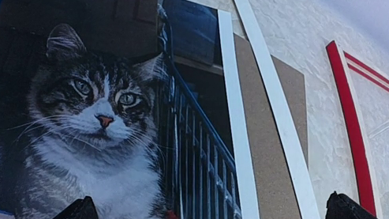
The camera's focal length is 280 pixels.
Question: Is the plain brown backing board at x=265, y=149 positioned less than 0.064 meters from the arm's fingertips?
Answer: no

